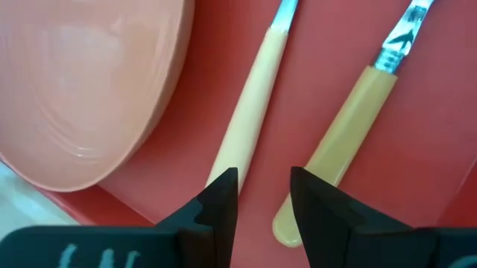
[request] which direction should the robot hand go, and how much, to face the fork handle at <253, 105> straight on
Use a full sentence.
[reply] Centering the claw on the fork handle at <253, 105> means moving it 0.4 cm left and 2.7 cm up.
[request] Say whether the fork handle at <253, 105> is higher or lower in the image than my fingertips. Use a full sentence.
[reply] In the image, the fork handle at <253, 105> appears higher than the fingertips.
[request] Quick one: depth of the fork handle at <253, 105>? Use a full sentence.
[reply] The fork handle at <253, 105> appears at a camera distance of 12.0 cm.
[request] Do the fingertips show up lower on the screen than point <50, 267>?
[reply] No.
